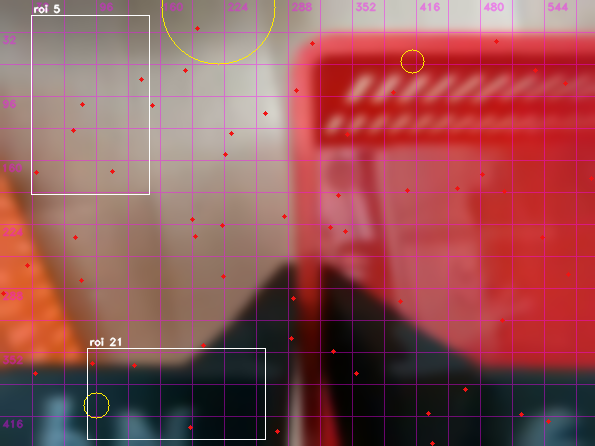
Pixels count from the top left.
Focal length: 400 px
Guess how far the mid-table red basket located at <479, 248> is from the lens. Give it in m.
0.148
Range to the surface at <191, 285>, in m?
0.132
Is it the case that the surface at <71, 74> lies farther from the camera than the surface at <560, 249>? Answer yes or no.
no
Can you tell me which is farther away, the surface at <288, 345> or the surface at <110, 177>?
surface at <110, 177>
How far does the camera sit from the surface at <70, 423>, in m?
0.033
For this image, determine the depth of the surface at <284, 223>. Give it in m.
0.137
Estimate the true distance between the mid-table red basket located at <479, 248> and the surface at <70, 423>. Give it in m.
0.143
